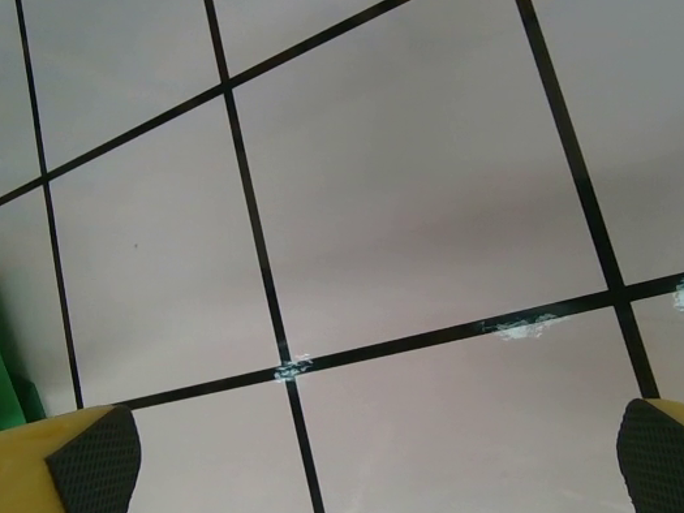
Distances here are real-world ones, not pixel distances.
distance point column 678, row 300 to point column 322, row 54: 12.4 centimeters.
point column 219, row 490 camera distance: 17.9 centimeters.
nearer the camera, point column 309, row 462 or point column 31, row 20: Point column 309, row 462.
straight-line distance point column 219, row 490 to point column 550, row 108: 16.0 centimeters.
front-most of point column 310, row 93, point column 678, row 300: Point column 678, row 300.
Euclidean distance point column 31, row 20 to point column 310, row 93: 15.2 centimeters.
